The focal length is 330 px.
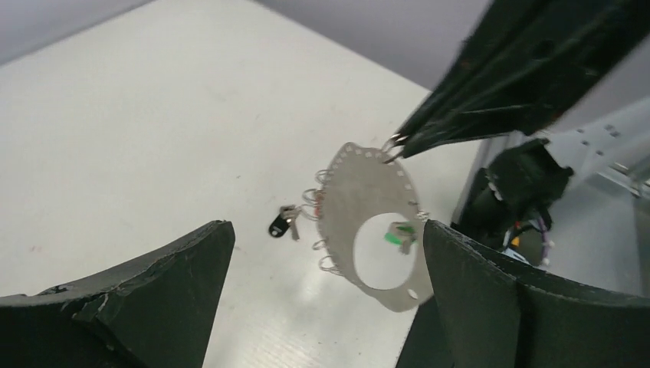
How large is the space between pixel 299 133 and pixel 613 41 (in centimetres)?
42.4

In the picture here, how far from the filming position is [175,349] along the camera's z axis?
0.097m

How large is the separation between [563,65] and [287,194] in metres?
0.358

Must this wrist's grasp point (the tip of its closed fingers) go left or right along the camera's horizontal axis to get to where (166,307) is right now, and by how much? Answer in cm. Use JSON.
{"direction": "left", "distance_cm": 4.4}

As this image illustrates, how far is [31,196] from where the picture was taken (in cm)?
40.8

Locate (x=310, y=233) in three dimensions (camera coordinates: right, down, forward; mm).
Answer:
(-25, 62, 444)

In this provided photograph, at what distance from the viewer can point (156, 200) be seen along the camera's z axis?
432 millimetres

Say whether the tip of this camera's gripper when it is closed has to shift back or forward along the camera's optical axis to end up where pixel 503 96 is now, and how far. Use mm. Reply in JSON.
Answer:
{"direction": "forward", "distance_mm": 38}

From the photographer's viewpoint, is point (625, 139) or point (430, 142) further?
point (625, 139)

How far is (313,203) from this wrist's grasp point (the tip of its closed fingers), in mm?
319

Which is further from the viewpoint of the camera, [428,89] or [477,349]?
[428,89]

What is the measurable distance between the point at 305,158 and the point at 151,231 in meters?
0.233

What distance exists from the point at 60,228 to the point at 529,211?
56.7 cm

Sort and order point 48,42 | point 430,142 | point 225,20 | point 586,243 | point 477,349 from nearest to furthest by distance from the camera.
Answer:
point 477,349 < point 430,142 < point 586,243 < point 48,42 < point 225,20

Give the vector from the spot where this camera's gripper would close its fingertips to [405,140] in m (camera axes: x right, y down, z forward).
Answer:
(0.048, -0.047, 0.058)

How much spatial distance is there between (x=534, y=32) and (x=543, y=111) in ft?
0.187

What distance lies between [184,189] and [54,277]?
0.167 m

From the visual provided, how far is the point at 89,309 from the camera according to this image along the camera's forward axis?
62 millimetres

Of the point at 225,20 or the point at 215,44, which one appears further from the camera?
the point at 225,20

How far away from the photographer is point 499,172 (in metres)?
0.420

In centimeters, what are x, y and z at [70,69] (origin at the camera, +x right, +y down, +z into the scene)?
(-42.6, -19.2, 53.9)

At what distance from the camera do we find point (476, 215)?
0.482m

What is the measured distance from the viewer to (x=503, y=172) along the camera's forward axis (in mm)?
415

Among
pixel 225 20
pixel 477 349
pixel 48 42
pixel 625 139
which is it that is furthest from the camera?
pixel 225 20

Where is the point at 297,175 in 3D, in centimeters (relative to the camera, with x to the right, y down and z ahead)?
(-4.8, -1.7, 49.2)

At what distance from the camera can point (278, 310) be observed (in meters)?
0.381

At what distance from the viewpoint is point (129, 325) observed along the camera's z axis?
74mm
